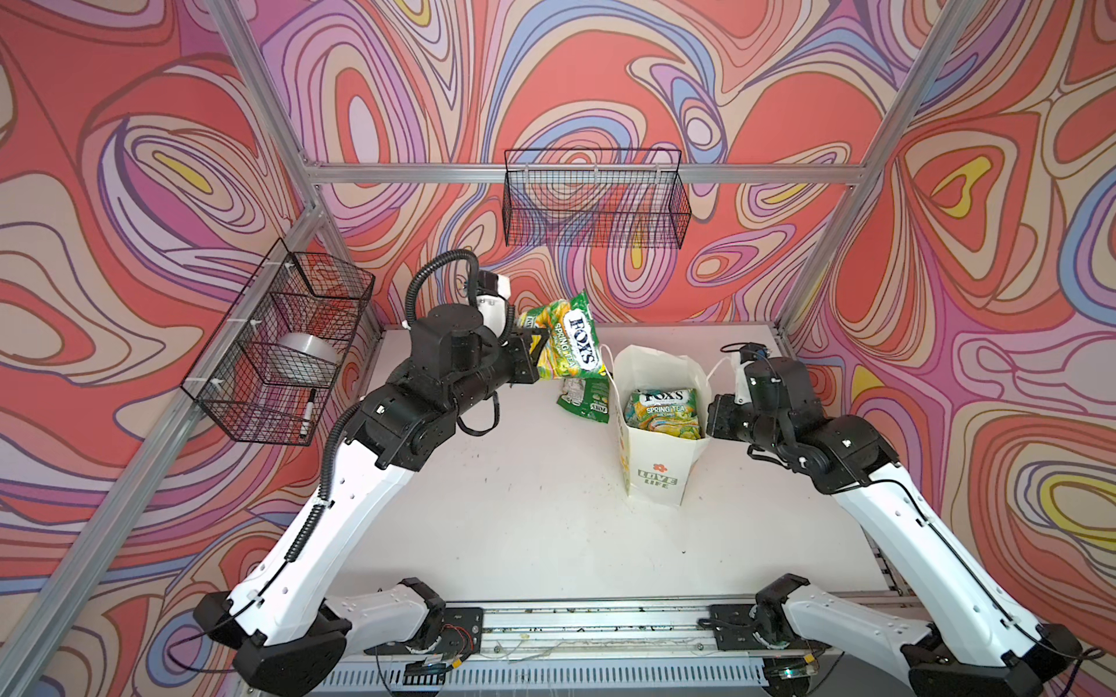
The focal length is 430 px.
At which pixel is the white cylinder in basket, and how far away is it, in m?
(300, 351), 0.702 m
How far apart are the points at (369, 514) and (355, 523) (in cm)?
1.6
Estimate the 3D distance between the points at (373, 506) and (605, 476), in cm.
60.5
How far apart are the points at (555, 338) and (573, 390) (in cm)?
42.2
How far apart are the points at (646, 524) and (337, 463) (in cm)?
64.5
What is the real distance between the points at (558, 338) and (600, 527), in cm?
45.1
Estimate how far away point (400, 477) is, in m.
0.419
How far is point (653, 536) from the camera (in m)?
0.861
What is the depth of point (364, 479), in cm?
39.6
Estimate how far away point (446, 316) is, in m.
0.437
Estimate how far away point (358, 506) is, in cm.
39.2
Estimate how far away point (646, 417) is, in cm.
81.3
